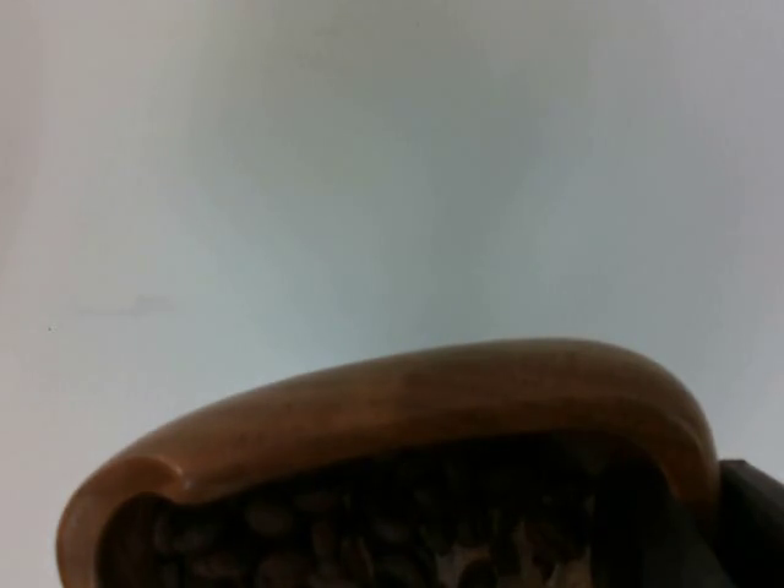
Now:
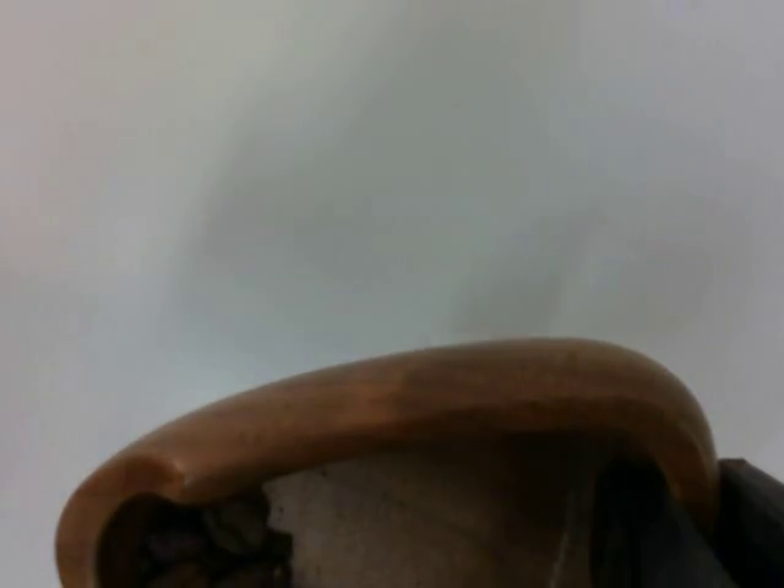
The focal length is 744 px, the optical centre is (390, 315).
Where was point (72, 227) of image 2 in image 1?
out of view
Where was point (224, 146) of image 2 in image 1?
out of view
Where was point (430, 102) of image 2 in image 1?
out of view
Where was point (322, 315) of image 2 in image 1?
[91, 157]
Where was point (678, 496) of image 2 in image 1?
on the gripper
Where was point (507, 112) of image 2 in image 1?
out of view
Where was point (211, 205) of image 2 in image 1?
out of view
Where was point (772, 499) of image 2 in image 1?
on the gripper
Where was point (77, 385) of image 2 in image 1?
out of view
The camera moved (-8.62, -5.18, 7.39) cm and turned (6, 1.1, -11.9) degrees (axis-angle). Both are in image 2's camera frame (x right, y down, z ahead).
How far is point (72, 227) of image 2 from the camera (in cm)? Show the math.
Match in image 1: out of view, so can't triangulate
Depth by eye ≈ 20.1 cm
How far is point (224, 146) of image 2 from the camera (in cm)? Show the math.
Match in image 1: out of view, so can't triangulate
Depth by eye ≈ 20.4 cm
